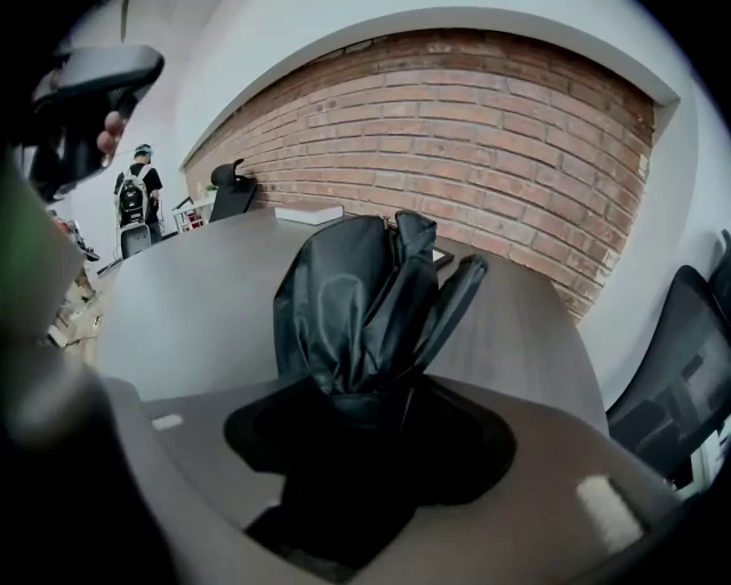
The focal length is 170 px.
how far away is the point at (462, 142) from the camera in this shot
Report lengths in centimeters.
35.0 cm
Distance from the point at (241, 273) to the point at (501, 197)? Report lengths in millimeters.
647 mm
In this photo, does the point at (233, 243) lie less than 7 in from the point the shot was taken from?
no
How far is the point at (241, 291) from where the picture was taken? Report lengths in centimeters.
23.8 cm
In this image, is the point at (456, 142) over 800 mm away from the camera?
no
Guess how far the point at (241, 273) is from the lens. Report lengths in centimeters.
27.9 cm
